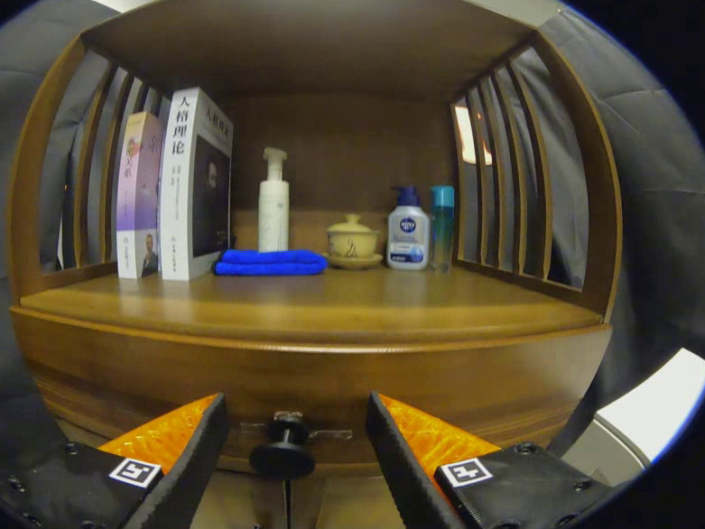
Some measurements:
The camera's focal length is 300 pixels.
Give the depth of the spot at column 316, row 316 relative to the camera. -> Estimated at 186 millimetres.
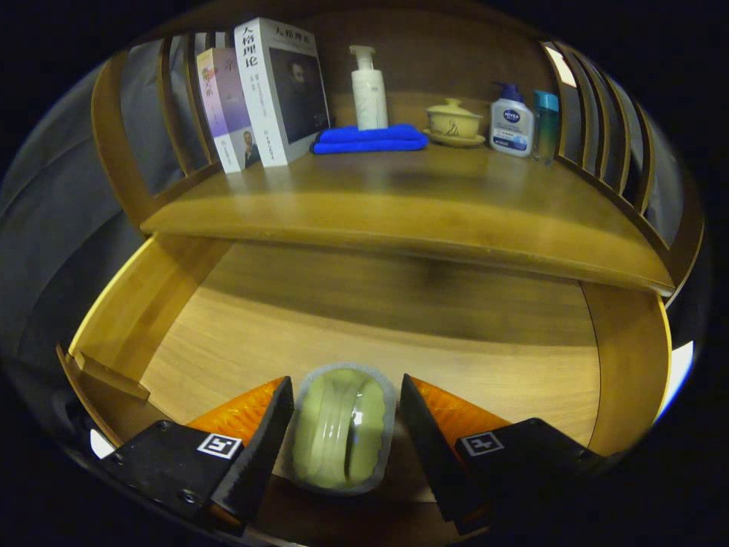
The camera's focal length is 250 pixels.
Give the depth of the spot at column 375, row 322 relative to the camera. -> Estimated at 212 millimetres.
